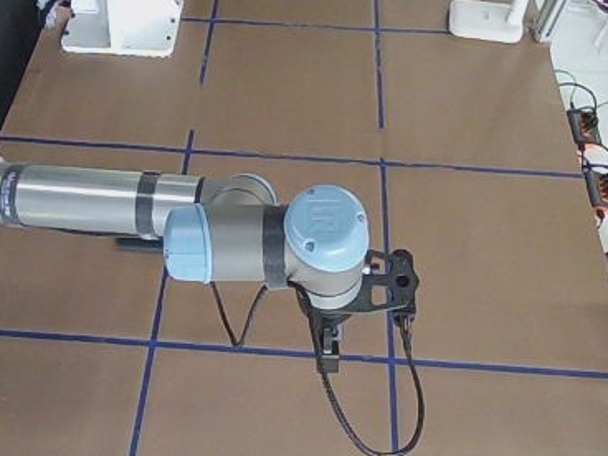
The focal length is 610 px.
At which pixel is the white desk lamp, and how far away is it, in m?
(473, 19), 1.456 m
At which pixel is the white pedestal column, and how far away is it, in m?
(121, 4), 1.378 m
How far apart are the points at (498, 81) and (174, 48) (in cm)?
74.2
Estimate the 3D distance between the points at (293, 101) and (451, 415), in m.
0.700
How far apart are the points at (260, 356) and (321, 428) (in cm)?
14.8
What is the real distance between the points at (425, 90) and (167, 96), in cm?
57.2
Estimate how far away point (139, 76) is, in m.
1.376
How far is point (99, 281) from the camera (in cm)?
108.9
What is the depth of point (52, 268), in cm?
110.6
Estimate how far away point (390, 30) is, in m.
1.465
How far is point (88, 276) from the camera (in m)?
1.095
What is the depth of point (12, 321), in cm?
104.8
